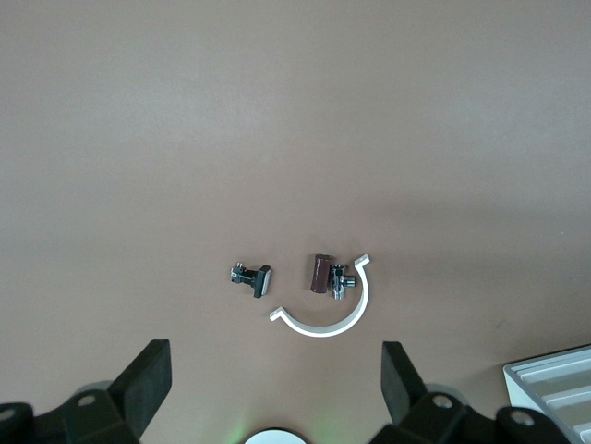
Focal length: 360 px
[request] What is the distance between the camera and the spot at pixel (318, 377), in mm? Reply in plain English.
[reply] Maybe 660mm.
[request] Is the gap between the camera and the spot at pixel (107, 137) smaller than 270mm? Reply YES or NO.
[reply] NO
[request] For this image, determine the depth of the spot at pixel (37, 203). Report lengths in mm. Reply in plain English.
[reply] It's 612mm away.
